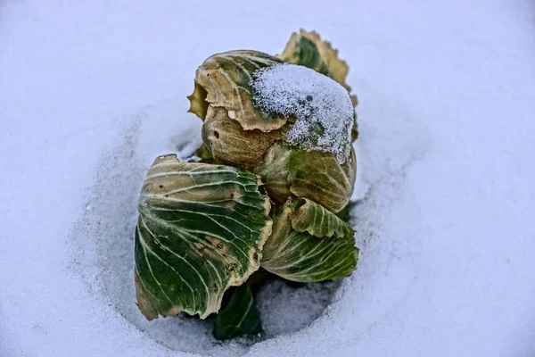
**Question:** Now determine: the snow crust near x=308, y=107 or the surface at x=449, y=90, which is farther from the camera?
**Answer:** Looks like the surface at x=449, y=90.

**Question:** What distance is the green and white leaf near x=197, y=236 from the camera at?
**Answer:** Around 743 mm.

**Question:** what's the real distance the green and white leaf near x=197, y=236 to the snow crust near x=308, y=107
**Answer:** Around 150 mm.

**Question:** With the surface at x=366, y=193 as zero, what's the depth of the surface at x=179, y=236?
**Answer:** Depth difference is -141 mm.

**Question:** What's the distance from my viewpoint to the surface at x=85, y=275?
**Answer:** I'd say 795 mm.

